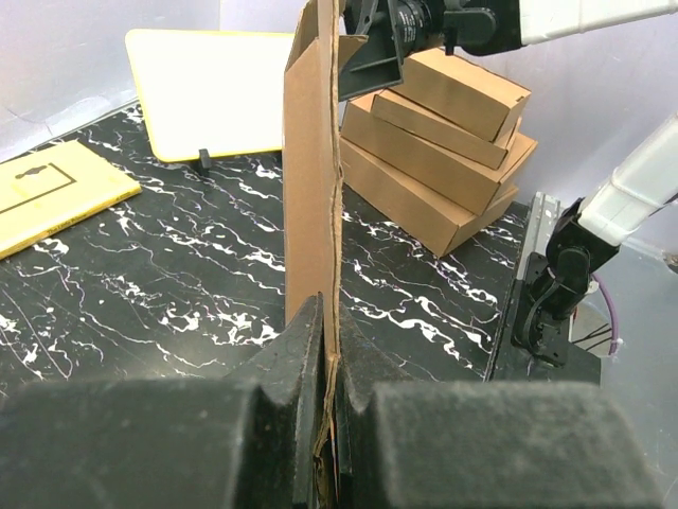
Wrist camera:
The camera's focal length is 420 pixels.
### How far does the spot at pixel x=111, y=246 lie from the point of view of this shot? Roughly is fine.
Roughly 51 cm.

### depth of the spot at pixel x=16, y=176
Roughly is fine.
Roughly 54 cm.

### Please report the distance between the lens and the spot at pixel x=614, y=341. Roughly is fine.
Roughly 56 cm.

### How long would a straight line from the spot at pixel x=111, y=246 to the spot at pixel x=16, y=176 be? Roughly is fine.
Roughly 17 cm.

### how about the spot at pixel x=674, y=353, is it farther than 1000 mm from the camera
Nope.

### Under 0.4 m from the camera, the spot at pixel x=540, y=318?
Nope.

